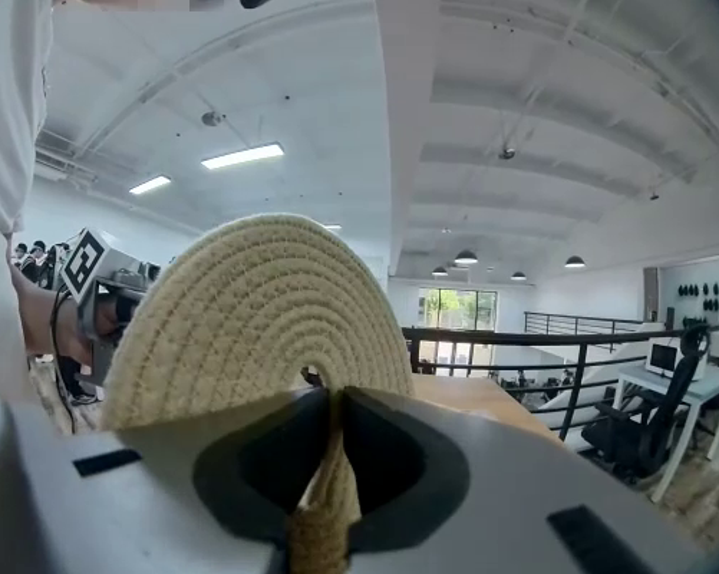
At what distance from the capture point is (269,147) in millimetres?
2021

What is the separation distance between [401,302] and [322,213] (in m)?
3.795

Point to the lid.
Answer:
(260, 307)

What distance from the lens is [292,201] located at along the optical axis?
5317 mm

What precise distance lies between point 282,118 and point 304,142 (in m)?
0.634

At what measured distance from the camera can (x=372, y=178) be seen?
421.9 centimetres

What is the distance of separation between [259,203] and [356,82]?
4341mm

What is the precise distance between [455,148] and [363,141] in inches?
60.22

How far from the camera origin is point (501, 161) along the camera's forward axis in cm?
317.0

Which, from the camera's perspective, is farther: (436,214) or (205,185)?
(436,214)

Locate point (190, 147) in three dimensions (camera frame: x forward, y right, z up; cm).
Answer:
(273.5, -292.6, 250.0)

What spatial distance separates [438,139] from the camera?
2.968 metres

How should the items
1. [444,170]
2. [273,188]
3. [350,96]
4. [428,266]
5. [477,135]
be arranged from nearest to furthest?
[350,96] → [477,135] → [444,170] → [273,188] → [428,266]

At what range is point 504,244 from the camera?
254.41 inches

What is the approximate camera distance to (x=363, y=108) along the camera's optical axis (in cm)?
237.1

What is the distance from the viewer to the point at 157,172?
3197 mm

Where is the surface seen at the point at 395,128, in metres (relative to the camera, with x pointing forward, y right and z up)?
(1.054, 0.219, 0.884)

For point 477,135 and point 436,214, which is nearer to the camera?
point 477,135
